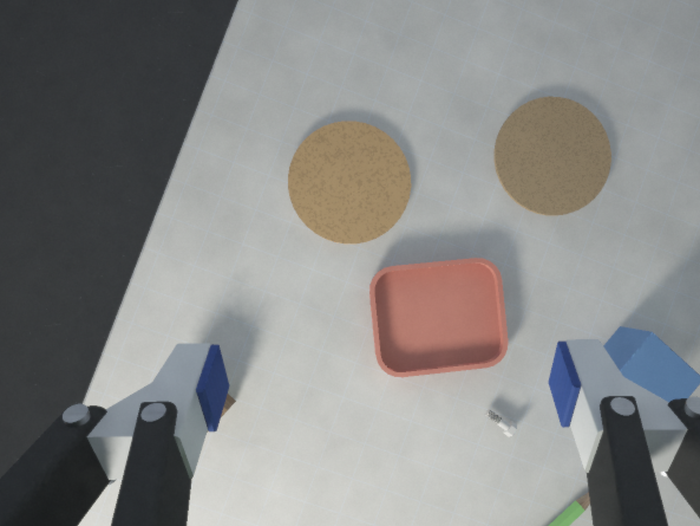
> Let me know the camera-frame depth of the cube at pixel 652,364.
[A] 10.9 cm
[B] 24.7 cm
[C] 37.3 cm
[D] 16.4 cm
[C] 37.3 cm
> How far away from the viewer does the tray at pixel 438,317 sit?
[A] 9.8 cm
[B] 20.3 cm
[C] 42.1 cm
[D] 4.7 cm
[C] 42.1 cm
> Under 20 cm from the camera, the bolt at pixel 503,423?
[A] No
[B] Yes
[A] No
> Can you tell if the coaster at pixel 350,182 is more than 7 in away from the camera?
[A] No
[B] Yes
[B] Yes
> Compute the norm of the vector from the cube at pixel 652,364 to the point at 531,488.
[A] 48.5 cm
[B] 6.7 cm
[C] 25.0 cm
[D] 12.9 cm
[D] 12.9 cm
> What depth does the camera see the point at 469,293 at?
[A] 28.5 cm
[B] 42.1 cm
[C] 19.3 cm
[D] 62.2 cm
[B] 42.1 cm
